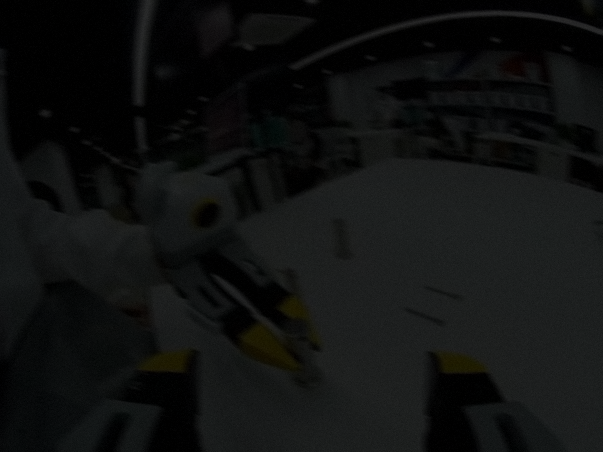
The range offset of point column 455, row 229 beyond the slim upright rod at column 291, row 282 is 0.12m.
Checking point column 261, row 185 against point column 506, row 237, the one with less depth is point column 506, row 237.
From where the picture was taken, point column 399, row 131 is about 3.43m away.
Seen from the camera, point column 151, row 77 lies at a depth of 3.10m.
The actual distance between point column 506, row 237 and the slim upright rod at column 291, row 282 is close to 0.39m.
